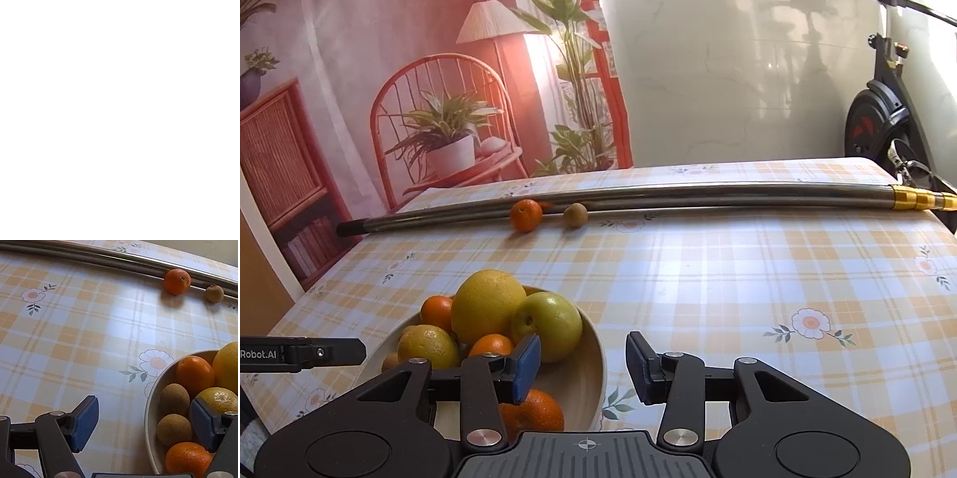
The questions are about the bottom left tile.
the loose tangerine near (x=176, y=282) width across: 4.0 centimeters.
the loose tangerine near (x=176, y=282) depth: 36.0 centimeters.
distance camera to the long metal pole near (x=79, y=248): 37.4 centimeters.
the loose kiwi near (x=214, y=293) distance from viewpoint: 37.8 centimeters.
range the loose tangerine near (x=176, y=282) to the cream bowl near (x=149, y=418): 22.5 centimeters.
